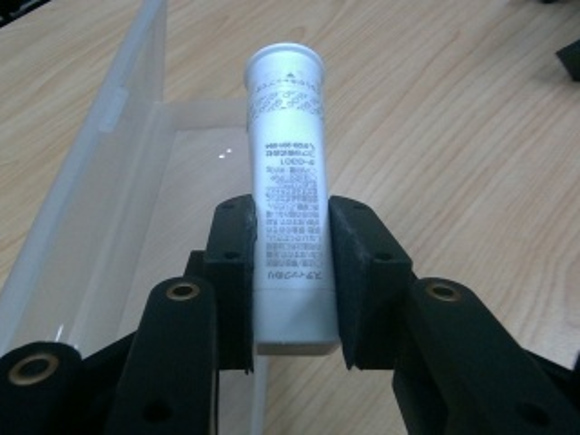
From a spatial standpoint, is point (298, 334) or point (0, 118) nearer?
point (298, 334)

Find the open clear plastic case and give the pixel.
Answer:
[107, 182]

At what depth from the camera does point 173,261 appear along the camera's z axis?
18.4cm

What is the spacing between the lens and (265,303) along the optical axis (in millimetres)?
91

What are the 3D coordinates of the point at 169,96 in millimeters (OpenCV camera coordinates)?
(-81, -81, 257)

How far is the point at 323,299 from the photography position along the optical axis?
93mm

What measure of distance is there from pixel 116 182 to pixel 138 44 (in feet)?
0.182

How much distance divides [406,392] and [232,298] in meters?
0.037

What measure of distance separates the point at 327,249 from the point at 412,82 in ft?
0.589

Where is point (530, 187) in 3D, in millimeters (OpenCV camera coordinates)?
(111, -14, 192)

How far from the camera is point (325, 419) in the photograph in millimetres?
143

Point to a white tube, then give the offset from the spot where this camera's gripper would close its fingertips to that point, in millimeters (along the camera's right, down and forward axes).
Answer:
(287,171), offset (0, -20, -7)

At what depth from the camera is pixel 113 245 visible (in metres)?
0.171

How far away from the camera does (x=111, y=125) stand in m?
0.117

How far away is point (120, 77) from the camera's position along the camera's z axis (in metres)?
0.129

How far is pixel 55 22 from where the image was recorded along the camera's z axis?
13.18 inches

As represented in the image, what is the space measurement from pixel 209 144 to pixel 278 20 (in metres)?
0.132

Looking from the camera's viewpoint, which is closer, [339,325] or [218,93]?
[339,325]

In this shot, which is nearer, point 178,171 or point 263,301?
point 263,301
